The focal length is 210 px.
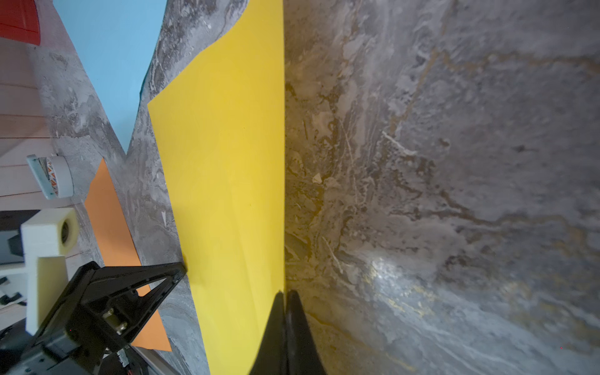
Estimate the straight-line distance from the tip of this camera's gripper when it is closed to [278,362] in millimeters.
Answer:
35

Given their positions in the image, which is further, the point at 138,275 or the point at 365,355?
the point at 138,275

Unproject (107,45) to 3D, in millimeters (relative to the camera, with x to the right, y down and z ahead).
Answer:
(-221, -160, 255)

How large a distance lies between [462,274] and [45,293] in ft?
0.932

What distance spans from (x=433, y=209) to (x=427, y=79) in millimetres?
53

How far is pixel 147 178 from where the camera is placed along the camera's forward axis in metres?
0.255

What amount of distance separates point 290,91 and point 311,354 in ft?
0.386

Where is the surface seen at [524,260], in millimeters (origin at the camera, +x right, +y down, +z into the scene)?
(91, 27, 81)

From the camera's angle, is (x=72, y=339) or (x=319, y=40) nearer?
(x=319, y=40)

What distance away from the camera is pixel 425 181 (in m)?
0.095

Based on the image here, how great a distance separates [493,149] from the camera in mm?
81

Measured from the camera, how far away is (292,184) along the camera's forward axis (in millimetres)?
136

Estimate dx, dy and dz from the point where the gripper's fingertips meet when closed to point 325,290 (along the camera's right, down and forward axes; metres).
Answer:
(0.024, 0.013, 0.041)

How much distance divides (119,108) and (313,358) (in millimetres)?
333

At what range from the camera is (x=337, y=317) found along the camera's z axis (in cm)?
13.4

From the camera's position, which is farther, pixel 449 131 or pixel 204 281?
pixel 204 281

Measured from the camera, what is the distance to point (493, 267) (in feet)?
0.284

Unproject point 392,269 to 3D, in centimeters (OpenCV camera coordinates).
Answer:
(5.5, 4.1, 10.9)

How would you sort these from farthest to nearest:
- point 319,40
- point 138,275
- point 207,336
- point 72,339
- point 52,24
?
point 52,24 > point 207,336 > point 138,275 > point 72,339 > point 319,40

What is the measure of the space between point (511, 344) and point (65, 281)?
31.6 centimetres

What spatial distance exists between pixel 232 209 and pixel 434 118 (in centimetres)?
14.1

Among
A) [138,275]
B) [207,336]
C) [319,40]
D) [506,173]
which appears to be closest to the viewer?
[506,173]

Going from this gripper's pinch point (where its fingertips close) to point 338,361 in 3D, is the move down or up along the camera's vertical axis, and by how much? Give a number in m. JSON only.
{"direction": "down", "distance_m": 0.059}

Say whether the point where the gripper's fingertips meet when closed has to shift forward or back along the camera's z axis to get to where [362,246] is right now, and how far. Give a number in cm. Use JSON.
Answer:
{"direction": "forward", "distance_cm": 2.2}

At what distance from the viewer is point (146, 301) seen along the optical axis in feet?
0.711

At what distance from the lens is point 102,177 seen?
0.354 m

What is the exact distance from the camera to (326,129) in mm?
117
